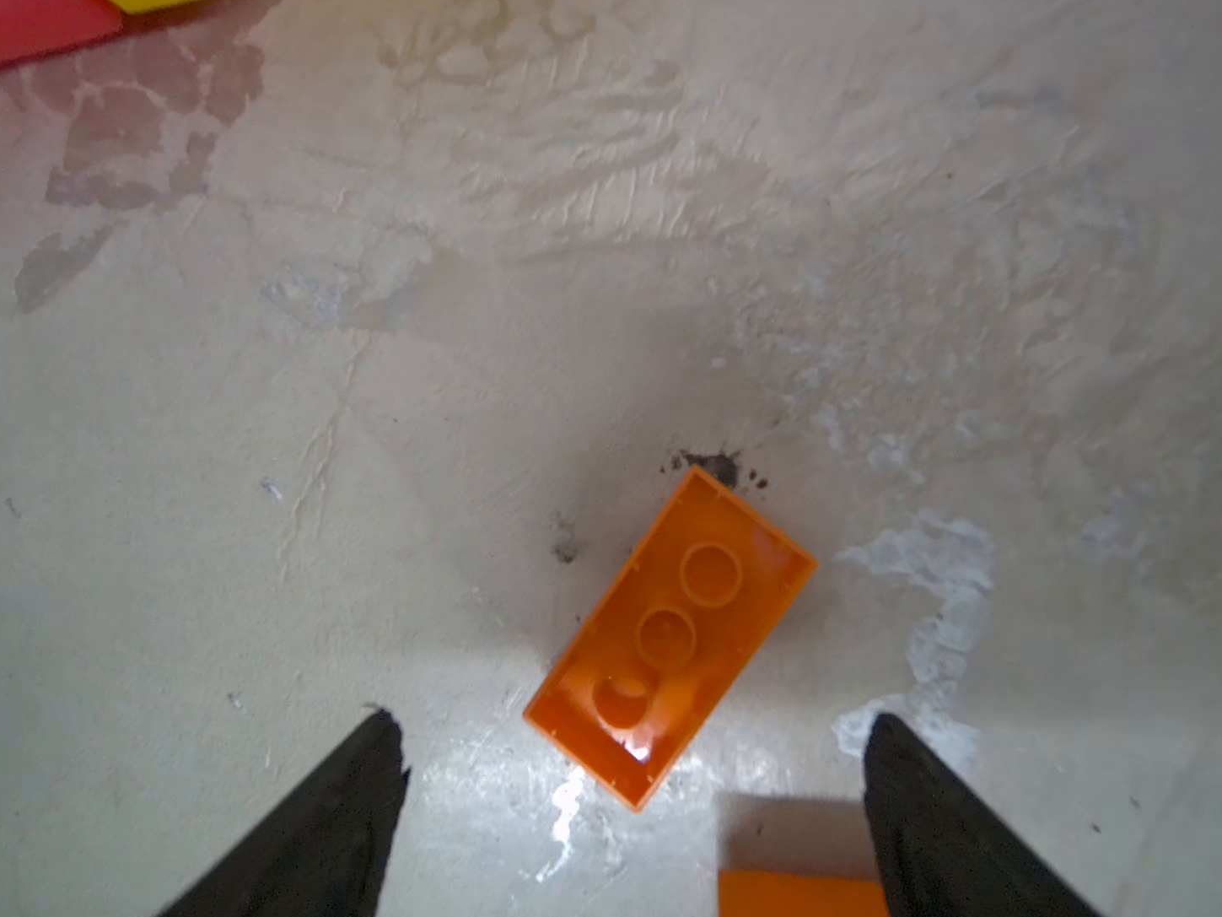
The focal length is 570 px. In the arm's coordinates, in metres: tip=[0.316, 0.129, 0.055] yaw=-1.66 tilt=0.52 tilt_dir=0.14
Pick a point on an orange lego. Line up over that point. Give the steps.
Orange lego: pixel (707, 585)
Going straight down, the gripper lands at: (654, 690)
Gap right in the image ≈ 0.011 m
Gap up in the image ≈ 0.022 m
Image right, in the arm's axes = (cos(yaw), sin(yaw)) = (cos(-1.66), sin(-1.66)) = (-0.089, -0.996)
Image up, in the arm's axes = (-sin(yaw), cos(yaw)) = (0.996, -0.089)
Move = gap right × image right + gap up × image up = 0.011 × (-0.089, -0.996) + 0.022 × (0.996, -0.089) = (0.021, -0.013) m
New position = tip + move = (0.316, 0.129) + (0.021, -0.013) = (0.337, 0.116) m
Length of the move = √(0.021² + (-0.013)²) = 0.025 m
Already lined up (within 0.02 m)? 0.025 ≥ 0.02, so no
